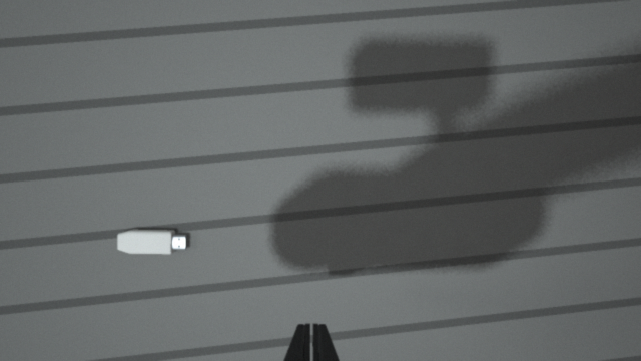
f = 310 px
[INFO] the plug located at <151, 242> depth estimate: 0.164 m.
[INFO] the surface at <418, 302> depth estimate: 0.178 m.
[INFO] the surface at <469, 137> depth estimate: 0.176 m.
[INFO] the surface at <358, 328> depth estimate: 0.177 m.
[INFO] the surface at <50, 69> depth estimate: 0.165 m.
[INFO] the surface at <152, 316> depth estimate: 0.172 m.
